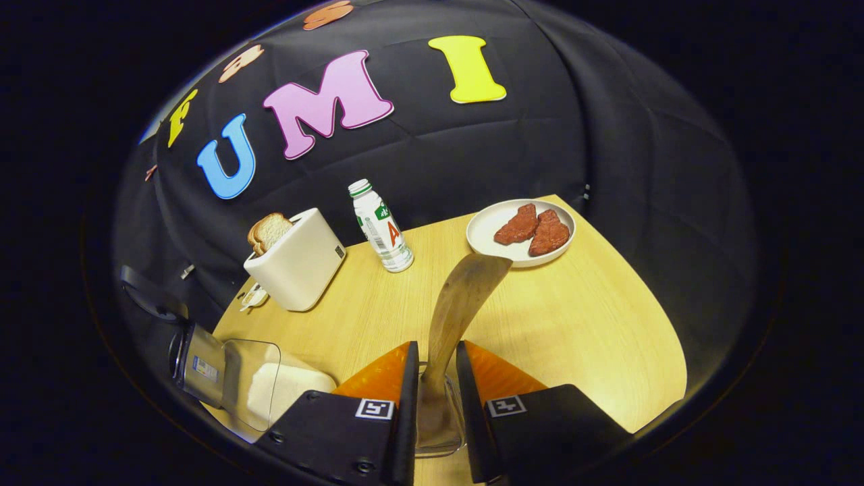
Input: What width must the gripper clear to close on the small bottle at (378,226)?
Output: 5.8 cm.
